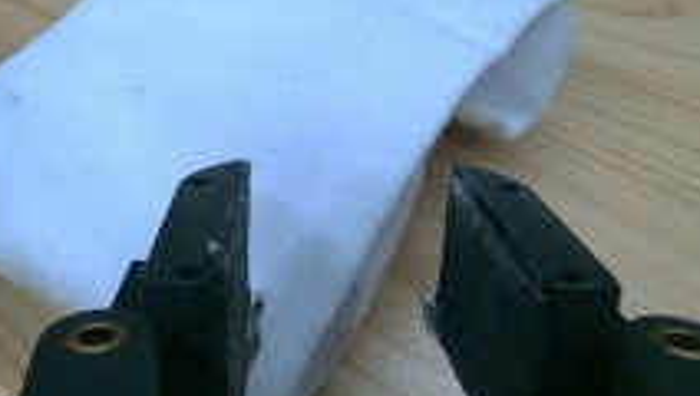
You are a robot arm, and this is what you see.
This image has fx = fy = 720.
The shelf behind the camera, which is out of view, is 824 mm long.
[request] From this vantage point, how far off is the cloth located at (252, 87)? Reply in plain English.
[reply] Estimated at 12.9 cm.
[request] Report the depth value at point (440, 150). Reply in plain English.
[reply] About 17.1 cm from the camera.
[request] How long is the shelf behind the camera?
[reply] The shelf behind the camera is 824 mm long.
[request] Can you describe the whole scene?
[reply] Two black gripper jaws reach in from the bottom of the view, held apart from each other. A white piece of fabric lies beyond them, with its far right end curled over. It rests on a surface with a light wood grain.
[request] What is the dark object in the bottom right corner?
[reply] A black gripper jaw
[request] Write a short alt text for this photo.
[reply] Open black gripper over white fabric
